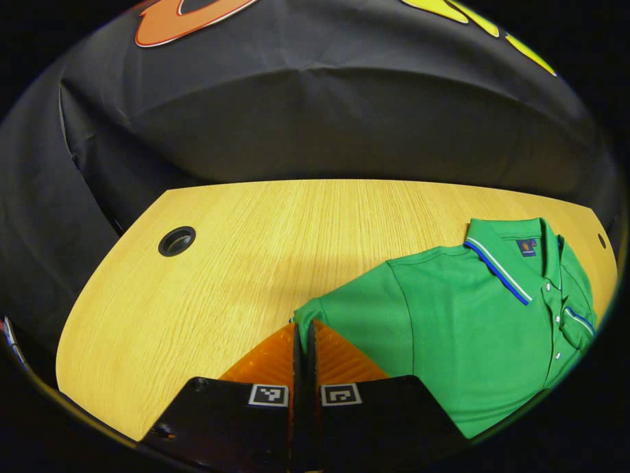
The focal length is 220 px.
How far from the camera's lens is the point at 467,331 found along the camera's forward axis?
120 millimetres

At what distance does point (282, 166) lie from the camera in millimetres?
289

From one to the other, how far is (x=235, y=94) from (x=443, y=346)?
1.162ft

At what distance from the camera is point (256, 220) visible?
0.732 feet

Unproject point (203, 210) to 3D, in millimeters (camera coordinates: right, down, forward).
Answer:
(-141, -38, 250)

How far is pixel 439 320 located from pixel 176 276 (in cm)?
22.4

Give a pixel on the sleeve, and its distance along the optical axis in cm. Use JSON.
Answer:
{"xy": [348, 313], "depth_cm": 14.4}

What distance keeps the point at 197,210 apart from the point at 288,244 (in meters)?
0.150

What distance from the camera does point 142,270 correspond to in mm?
177

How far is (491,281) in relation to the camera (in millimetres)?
146

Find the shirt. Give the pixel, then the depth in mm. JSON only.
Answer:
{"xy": [471, 330], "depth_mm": 120}

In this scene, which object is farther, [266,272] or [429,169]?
[429,169]

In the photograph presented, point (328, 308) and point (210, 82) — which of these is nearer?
point (328, 308)

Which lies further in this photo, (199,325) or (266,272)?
(266,272)

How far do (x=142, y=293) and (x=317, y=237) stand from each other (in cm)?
18.0

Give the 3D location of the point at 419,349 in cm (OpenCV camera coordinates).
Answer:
(7.1, 8.6, 11.8)

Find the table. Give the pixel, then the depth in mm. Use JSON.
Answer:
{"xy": [252, 248], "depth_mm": 191}

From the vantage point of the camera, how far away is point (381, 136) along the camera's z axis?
23.6cm

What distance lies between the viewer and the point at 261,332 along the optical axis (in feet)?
0.423

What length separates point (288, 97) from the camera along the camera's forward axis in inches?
8.21
